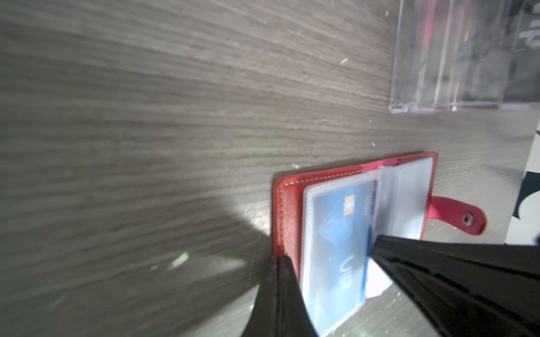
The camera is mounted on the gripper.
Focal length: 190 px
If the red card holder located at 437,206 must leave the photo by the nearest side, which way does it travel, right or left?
right
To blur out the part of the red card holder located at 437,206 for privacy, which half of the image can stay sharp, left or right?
left
